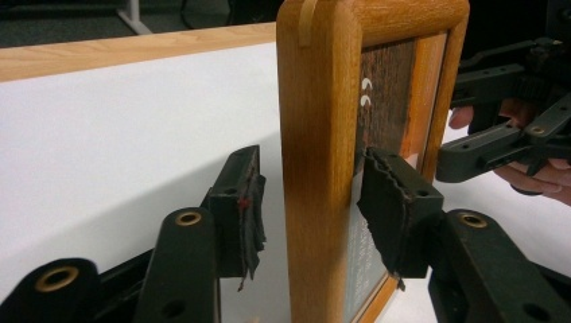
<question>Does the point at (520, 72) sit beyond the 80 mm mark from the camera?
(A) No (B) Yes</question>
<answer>B</answer>
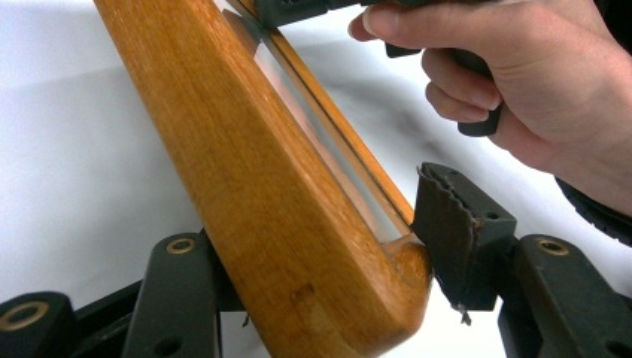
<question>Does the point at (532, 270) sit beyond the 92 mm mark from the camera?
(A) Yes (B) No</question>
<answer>B</answer>
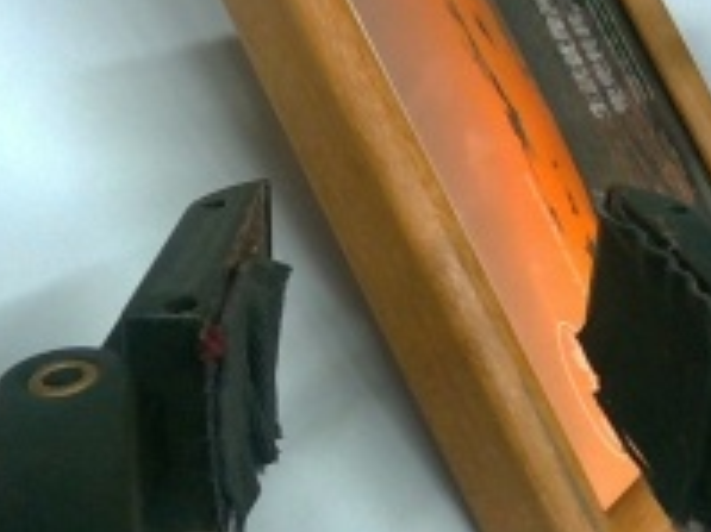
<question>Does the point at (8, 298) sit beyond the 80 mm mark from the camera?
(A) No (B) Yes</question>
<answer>B</answer>
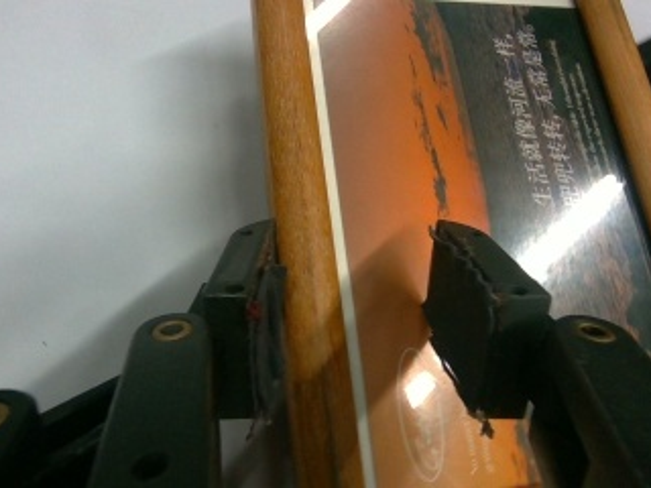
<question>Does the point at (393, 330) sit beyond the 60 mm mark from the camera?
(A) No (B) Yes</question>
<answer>B</answer>
